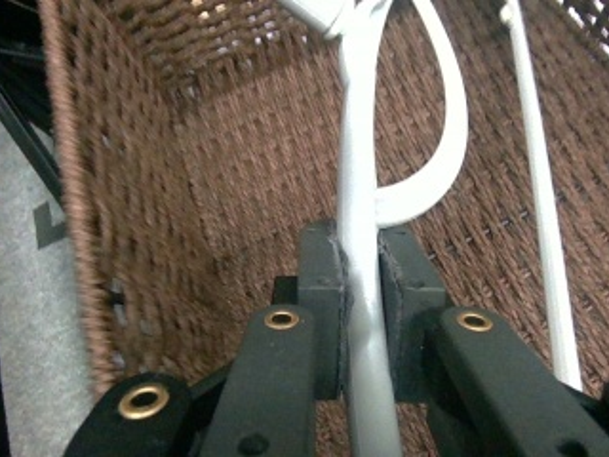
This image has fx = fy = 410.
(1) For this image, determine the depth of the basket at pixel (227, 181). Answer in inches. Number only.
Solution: 10.0
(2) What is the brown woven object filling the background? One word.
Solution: Basket
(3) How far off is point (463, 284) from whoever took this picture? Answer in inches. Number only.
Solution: 8.2
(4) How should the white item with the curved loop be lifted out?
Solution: Grip firmly, lift straight up slowly
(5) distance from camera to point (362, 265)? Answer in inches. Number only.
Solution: 3.6
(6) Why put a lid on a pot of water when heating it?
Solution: It boils faster and saves energy
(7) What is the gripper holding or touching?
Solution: Its fingers are closed around a white rod-like part next to a curved loop.
